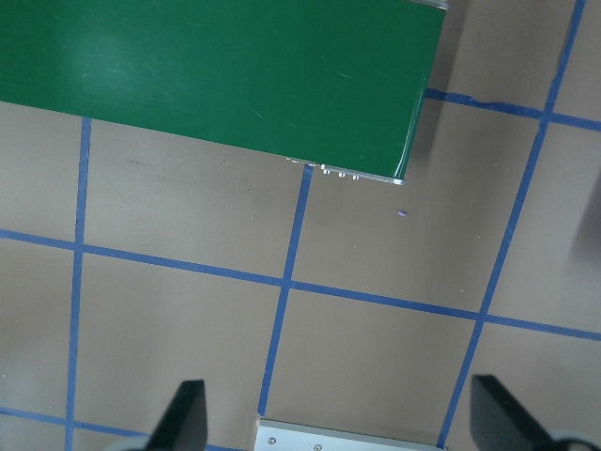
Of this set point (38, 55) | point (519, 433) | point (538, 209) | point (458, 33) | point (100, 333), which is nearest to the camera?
point (519, 433)

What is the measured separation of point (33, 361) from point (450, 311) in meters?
0.523

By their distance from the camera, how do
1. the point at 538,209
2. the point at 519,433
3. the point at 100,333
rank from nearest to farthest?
1. the point at 519,433
2. the point at 538,209
3. the point at 100,333

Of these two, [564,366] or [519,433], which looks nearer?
[519,433]

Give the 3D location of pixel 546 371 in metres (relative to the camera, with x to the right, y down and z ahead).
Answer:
(0.304, 0.184, 0.544)

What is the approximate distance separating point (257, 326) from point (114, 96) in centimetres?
30.0

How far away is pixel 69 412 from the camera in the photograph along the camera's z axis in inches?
22.28

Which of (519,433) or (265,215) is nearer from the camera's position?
(519,433)

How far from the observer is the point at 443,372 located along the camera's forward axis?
0.545 m

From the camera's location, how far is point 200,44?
1.250ft

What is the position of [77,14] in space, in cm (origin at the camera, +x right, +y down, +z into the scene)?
(-19.6, -18.2, 37.4)

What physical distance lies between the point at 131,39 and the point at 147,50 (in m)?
0.016

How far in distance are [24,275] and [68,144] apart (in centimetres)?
17.1

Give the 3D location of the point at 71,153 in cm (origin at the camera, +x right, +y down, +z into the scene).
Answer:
(-25.6, -7.9, 47.8)

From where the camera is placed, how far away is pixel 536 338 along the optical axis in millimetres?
532

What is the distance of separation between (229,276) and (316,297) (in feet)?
0.350

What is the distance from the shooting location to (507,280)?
513mm

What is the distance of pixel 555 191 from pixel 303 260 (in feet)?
0.963

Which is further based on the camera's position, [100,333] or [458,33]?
[100,333]

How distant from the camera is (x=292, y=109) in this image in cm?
39.4

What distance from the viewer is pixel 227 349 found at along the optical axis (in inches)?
21.23

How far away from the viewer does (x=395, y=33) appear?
0.378 meters

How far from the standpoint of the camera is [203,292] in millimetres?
520
